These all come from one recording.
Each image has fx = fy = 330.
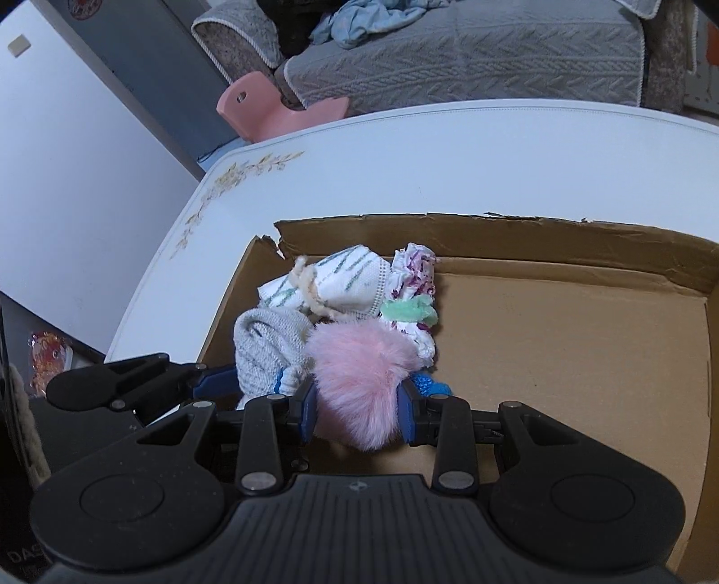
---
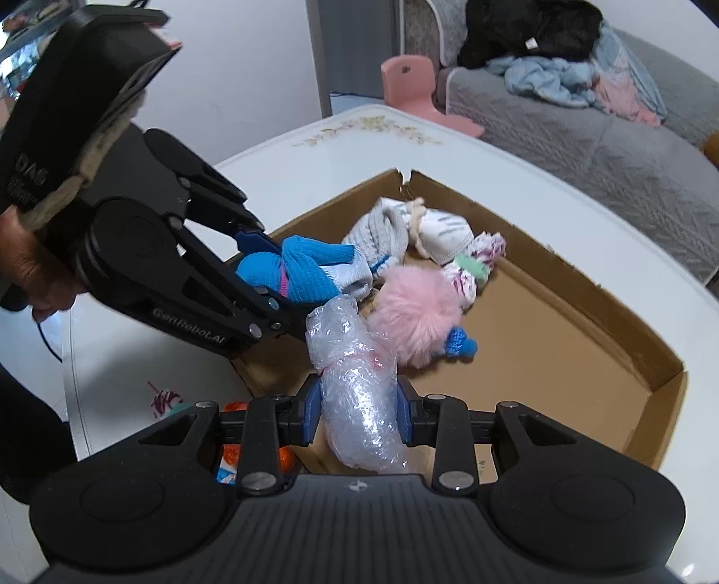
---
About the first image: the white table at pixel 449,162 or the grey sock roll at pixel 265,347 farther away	white table
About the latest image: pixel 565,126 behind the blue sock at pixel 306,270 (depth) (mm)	567
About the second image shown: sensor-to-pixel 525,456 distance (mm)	62
